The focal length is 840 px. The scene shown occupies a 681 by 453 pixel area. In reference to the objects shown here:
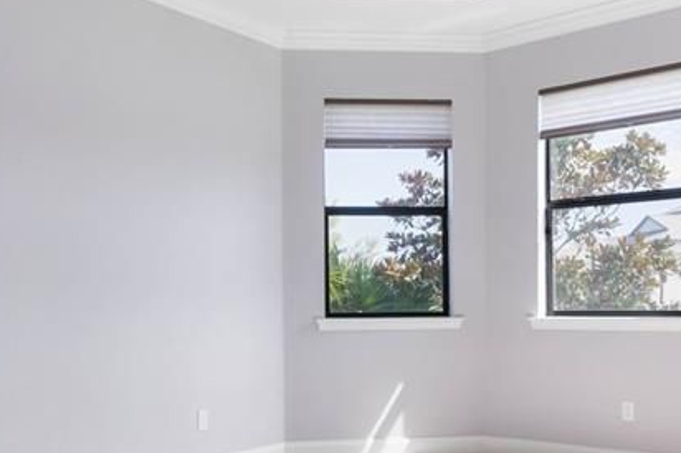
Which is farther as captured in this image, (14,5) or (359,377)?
(359,377)

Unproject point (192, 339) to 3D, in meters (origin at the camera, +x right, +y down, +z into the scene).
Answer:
(-0.79, 0.61, 4.41)

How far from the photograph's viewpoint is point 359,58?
17.1 ft

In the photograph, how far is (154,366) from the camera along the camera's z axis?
4181 millimetres

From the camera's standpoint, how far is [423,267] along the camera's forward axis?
5207mm

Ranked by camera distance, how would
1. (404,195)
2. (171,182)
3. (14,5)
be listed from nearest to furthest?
(14,5), (171,182), (404,195)

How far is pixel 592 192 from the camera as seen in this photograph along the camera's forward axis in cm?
496

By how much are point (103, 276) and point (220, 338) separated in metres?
0.85

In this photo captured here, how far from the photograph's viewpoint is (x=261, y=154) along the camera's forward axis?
4.98 m

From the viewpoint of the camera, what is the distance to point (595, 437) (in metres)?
4.75

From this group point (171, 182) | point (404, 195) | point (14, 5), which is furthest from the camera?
point (404, 195)

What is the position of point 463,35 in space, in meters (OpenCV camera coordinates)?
(0.74, -1.14, 5.26)

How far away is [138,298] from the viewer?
163 inches

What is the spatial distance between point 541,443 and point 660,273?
1203 mm

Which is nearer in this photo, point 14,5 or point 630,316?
point 14,5

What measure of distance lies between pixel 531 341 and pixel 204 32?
2.58m

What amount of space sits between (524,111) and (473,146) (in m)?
0.36

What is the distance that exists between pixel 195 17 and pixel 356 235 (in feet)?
5.10

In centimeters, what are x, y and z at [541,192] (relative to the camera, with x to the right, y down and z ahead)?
(119, -19, 509)

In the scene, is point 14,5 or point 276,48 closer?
point 14,5

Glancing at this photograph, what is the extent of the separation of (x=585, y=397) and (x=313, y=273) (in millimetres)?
1737

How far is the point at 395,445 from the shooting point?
5.04 metres

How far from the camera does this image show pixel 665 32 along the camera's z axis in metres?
4.69
